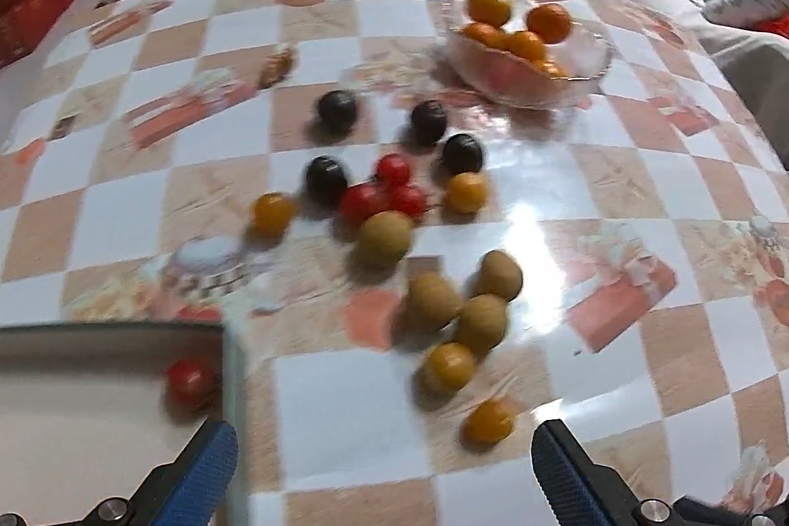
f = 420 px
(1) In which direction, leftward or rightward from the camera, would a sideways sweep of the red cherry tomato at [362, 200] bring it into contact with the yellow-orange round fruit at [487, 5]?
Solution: rightward
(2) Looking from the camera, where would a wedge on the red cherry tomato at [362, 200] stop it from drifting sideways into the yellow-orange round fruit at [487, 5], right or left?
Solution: right
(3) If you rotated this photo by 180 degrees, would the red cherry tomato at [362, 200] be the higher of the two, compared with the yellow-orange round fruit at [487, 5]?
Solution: yes
